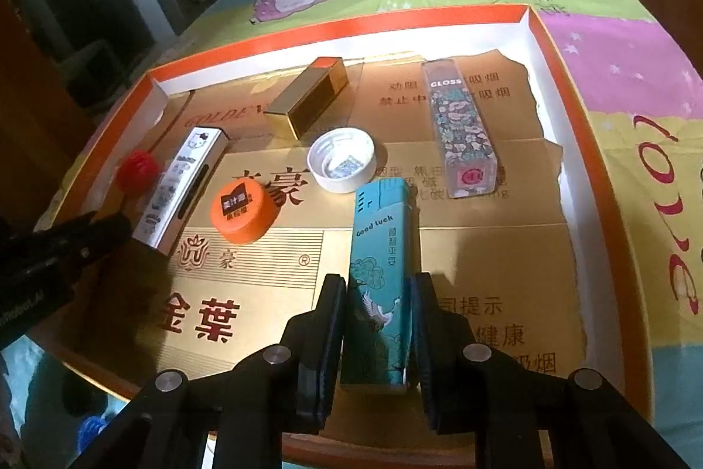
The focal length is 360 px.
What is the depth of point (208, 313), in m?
0.141
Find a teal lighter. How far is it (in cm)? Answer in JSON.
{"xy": [376, 259], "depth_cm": 12.7}
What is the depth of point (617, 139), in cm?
15.7
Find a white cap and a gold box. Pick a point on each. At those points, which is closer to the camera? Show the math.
White cap: pixel (340, 158), depth ≈ 16.1 cm
Gold box: pixel (307, 102), depth ≈ 19.0 cm
Compare the depths: 16.1 < 19.0
Closer: white cap
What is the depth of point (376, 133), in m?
0.183
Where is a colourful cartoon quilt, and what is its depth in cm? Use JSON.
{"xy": [681, 153], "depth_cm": 14.3}
